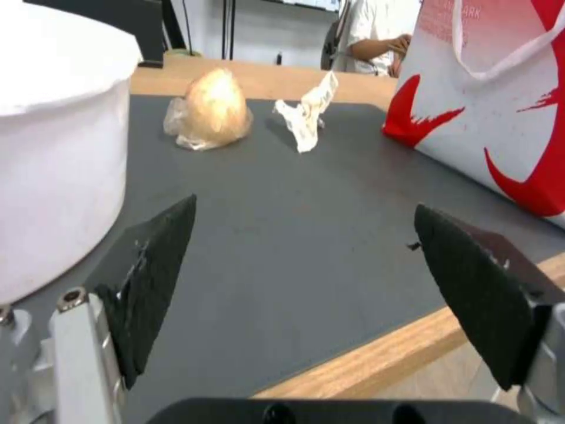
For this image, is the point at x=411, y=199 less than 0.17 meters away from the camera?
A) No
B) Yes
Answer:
A
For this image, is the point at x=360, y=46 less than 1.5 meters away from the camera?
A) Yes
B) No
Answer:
B
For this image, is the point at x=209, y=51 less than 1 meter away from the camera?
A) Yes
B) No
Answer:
B
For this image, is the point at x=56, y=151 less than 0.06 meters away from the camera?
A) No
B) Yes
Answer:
A
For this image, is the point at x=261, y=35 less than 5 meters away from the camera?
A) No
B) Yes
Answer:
B
